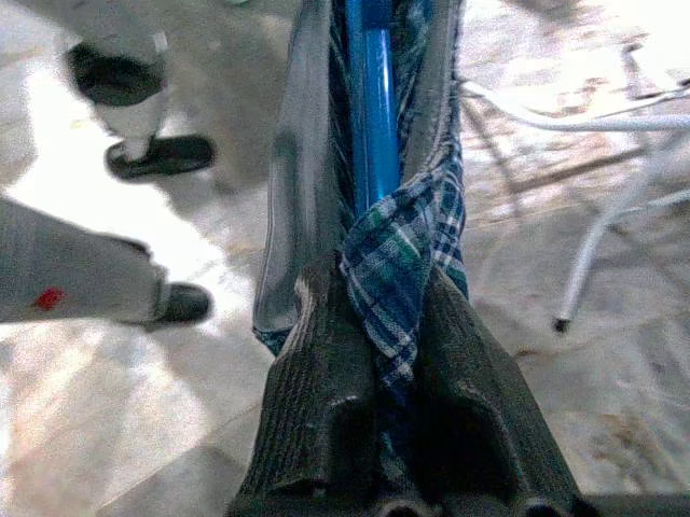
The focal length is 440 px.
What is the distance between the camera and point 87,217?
0.76m

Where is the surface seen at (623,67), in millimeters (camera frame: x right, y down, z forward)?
(705, -473, 1102)

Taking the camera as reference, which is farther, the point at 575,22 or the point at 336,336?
the point at 575,22

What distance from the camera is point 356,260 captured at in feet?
0.22

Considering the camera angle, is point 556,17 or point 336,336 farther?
point 556,17

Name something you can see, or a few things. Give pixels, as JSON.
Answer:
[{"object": "blue hanger", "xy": [374, 97]}]

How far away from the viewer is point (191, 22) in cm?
88.8

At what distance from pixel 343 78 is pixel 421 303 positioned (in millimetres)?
95

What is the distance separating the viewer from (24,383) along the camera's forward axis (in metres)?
0.69

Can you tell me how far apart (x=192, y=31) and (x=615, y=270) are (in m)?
1.04

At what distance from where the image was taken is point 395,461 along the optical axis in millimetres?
66

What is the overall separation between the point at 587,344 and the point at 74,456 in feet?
3.21

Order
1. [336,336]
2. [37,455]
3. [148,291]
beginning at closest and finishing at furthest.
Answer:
[336,336], [148,291], [37,455]

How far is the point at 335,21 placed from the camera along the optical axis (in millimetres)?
146

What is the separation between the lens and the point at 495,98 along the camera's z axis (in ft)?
2.99

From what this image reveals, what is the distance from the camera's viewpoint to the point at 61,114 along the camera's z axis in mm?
787

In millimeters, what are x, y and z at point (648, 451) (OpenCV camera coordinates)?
(640, 416, 923)

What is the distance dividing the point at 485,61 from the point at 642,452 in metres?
0.92
